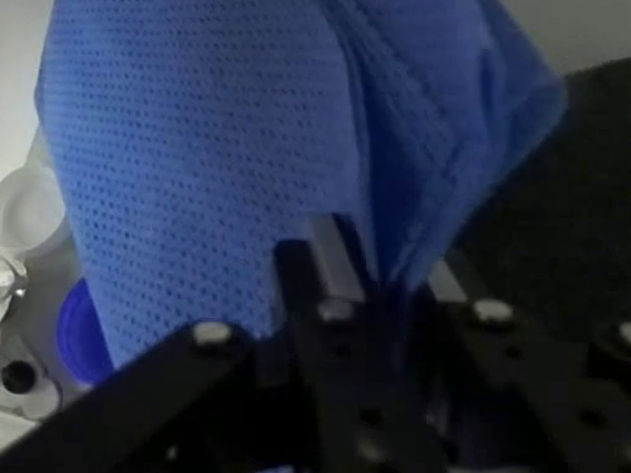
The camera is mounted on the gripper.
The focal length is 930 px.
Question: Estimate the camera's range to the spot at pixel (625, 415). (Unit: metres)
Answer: approx. 0.106 m

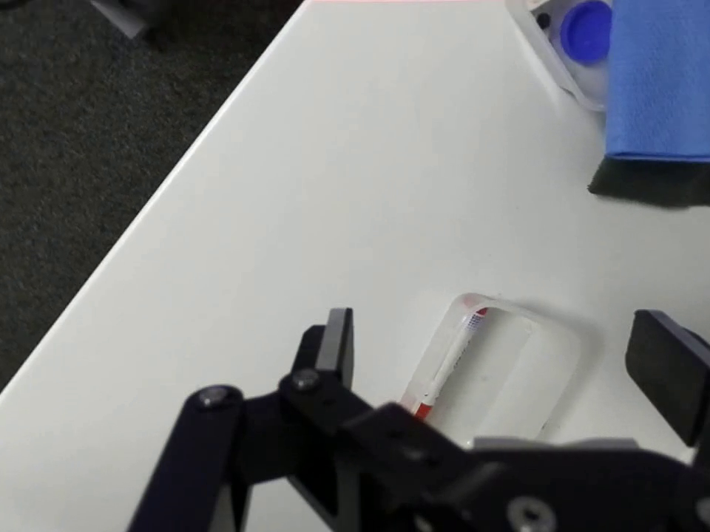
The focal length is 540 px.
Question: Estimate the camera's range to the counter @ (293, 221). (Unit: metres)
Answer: approx. 0.378 m

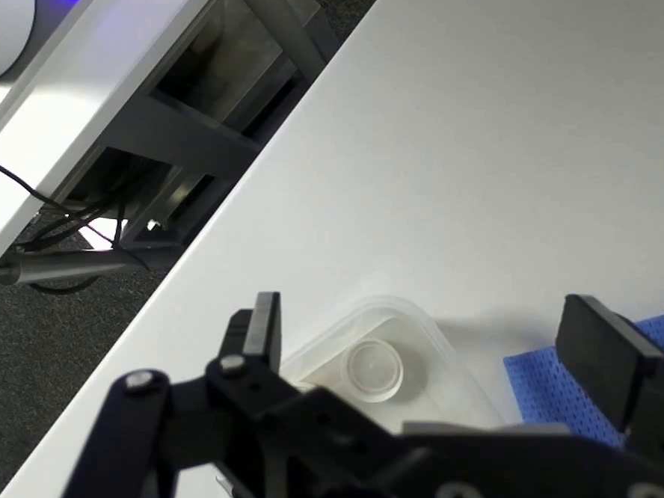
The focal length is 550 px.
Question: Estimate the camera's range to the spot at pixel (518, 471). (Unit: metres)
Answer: approx. 0.089 m

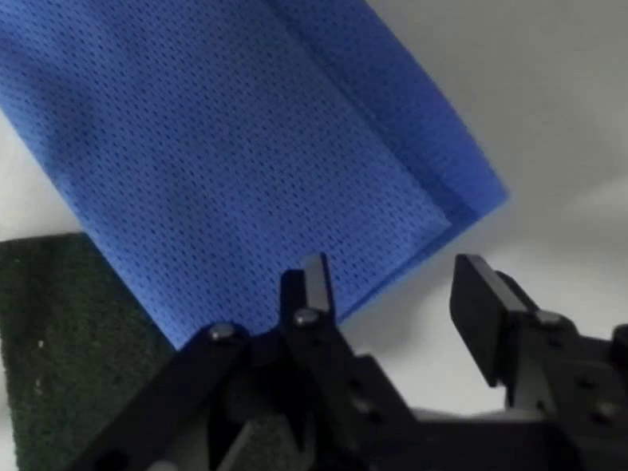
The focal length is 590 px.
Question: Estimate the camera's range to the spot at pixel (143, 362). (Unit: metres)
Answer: approx. 0.244 m

